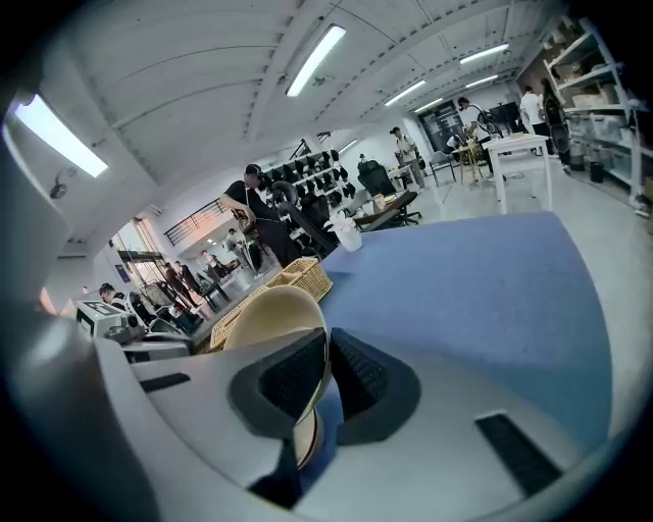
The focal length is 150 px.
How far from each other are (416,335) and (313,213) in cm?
238.5

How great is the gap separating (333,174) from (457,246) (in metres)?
3.330

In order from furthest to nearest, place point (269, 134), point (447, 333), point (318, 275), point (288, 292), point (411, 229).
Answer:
point (269, 134)
point (411, 229)
point (318, 275)
point (447, 333)
point (288, 292)

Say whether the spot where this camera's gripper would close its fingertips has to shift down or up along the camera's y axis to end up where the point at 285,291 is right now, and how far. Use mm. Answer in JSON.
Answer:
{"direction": "up", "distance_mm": 21}

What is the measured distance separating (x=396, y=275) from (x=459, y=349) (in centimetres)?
20.0

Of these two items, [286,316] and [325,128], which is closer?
[286,316]

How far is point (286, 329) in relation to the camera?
0.478 feet

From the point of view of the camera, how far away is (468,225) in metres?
0.315

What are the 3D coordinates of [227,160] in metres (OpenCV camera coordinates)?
(-2.072, -1.939, 2.476)

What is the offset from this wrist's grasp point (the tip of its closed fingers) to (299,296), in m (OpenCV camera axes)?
(-0.020, -0.017, 0.027)

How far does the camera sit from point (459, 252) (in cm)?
27.1

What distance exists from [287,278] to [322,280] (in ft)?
0.372

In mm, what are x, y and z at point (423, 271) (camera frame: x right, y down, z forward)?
(195, 32, 289)

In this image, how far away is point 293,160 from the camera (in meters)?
2.550

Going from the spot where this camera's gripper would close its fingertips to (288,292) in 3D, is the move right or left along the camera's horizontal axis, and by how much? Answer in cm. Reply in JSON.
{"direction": "left", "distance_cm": 3.1}

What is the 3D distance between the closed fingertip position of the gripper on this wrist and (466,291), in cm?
24.6

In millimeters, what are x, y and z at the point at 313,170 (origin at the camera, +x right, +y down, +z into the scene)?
(-321, -1750, 2900)

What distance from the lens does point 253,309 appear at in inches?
5.56

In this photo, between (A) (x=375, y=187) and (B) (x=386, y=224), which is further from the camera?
(A) (x=375, y=187)

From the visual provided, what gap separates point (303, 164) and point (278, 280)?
296.2cm

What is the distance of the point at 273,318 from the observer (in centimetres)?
14.7

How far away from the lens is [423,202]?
2689 mm

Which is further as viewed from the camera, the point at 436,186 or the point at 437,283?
the point at 436,186

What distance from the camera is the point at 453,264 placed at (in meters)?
0.256

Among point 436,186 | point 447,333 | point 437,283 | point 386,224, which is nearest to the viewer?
point 447,333

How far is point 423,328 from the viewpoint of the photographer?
19.4 cm

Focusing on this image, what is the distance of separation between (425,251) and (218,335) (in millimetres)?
511
